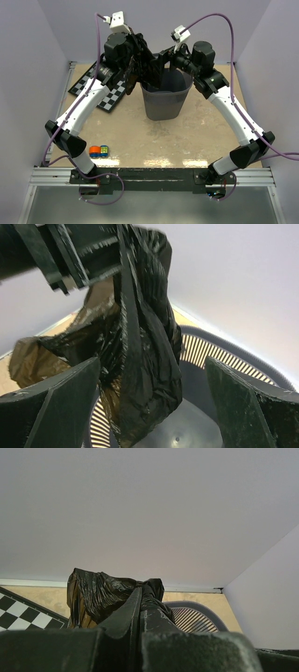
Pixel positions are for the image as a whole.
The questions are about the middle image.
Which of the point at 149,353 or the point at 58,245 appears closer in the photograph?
the point at 58,245

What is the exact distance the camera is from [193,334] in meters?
0.321

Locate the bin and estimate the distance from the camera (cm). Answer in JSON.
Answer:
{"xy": [243, 360], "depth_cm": 28.6}

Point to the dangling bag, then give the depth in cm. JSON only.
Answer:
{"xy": [149, 378], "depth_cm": 19.8}

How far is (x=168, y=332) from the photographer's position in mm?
213

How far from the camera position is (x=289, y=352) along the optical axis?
50.8 centimetres

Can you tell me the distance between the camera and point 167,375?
0.213 metres

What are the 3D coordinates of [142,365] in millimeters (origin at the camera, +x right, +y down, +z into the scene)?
(-10, 26, 183)

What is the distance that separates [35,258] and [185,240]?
0.534m

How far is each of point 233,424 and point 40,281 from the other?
74.2cm

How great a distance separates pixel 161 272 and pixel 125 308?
0.052 meters

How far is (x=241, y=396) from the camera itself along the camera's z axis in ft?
0.287

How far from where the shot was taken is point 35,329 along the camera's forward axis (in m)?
0.730

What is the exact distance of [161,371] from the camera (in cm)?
20.6

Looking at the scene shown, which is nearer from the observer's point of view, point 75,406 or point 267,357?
point 75,406

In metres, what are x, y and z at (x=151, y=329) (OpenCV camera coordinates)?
(-0.002, -0.009, 0.179)

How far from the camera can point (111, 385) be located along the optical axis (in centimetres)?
22.5

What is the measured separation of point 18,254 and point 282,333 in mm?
577

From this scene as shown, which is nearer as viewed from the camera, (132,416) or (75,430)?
(75,430)
